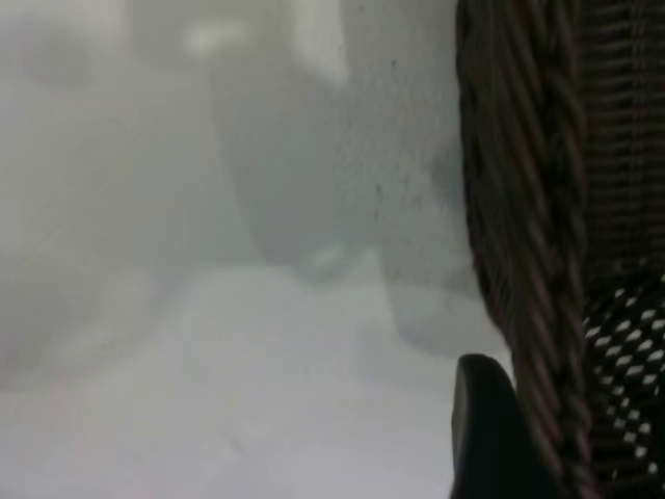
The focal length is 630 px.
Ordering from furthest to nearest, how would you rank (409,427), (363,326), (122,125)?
1. (409,427)
2. (363,326)
3. (122,125)

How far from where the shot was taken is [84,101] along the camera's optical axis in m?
0.203

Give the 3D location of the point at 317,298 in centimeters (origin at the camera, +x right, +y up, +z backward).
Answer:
(-0.9, -1.6, -24.8)

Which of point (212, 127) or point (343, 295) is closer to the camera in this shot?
point (212, 127)

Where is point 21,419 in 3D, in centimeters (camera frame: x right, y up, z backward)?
(-11.6, -5.9, -23.4)

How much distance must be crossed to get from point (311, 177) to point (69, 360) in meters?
0.109

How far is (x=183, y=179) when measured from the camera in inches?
8.61

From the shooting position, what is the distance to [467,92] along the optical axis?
21.9 cm

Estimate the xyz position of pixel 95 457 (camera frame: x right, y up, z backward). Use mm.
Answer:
(-94, -77, -247)

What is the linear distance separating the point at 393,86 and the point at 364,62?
0.045 ft

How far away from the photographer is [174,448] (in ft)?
0.834

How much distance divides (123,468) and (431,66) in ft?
0.631

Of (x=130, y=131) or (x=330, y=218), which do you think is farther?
(x=330, y=218)

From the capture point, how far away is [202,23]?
203mm

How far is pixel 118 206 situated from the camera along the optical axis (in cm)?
21.6

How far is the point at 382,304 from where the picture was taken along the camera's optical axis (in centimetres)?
25.6

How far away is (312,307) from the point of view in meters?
0.249

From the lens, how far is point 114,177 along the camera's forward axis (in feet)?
0.698

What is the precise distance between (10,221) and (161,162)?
52mm

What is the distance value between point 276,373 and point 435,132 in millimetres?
113

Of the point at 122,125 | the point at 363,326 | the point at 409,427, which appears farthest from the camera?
the point at 409,427

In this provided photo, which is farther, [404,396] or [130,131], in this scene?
[404,396]

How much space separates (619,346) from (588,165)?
76 millimetres
